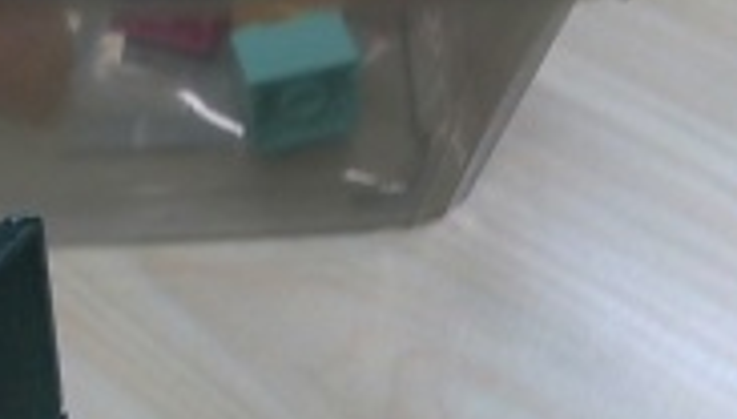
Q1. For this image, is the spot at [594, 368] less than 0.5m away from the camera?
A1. Yes

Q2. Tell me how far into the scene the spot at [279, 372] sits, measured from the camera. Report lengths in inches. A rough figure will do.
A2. Roughly 9in

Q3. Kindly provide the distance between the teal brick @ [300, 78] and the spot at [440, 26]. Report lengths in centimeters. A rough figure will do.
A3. Roughly 3cm

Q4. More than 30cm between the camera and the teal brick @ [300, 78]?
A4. No

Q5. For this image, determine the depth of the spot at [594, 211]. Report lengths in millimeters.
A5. Roughly 260mm

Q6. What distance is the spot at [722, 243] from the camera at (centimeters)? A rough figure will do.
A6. Roughly 26cm

